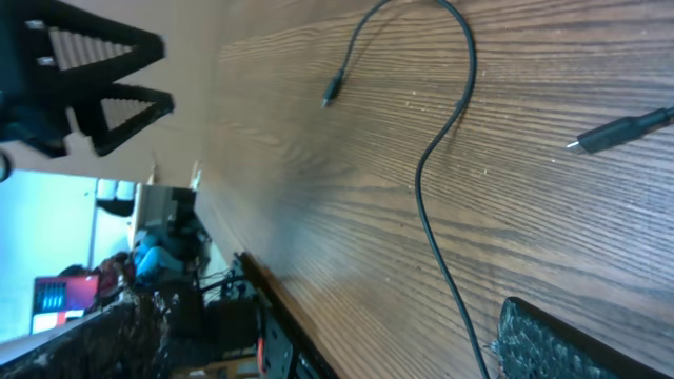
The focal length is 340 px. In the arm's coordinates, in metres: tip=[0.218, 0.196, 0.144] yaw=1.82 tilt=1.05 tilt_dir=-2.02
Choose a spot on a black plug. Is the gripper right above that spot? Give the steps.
Black plug: pixel (623, 131)
Where the gripper would land: (563, 279)
Offset right in the image ≈ 0.036 m
Offset up in the image ≈ 0.074 m
Image right, in the arm's axes = (cos(yaw), sin(yaw)) = (cos(1.82), sin(1.82)) = (-0.247, 0.969)
Image up, in the arm's axes = (-sin(yaw), cos(yaw)) = (-0.969, -0.247)
Move = offset right * image right + offset up * image up = 0.036 * (-0.247, 0.969) + 0.074 * (-0.969, -0.247) = (-0.081, 0.017) m
Goal = tip + move = (0.218, 0.196) + (-0.081, 0.017) = (0.137, 0.213) m
Length of the move = sqrt((-0.081)^2 + 0.017^2) = 0.083 m
Lined up (within 0.02 m)? 0.083 >= 0.02, so no
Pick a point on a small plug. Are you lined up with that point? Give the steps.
Small plug: pixel (335, 84)
Where the gripper would land: (563, 279)
Offset right in the image ≈ -0.204 m
Offset up in the image ≈ 0.194 m
Image right, in the arm's axes = (cos(yaw), sin(yaw)) = (cos(1.82), sin(1.82)) = (-0.247, 0.969)
Image up, in the arm's axes = (-sin(yaw), cos(yaw)) = (-0.969, -0.247)
Move = offset right * image right + offset up * image up = -0.204 * (-0.247, 0.969) + 0.194 * (-0.969, -0.247) = (-0.138, -0.246) m
Goal = tip + move = (0.218, 0.196) + (-0.138, -0.246) = (0.080, -0.050) m
Length of the move = sqrt((-0.138)^2 + (-0.246)^2) = 0.282 m
Lined up (within 0.02 m)? 0.282 >= 0.02, so no
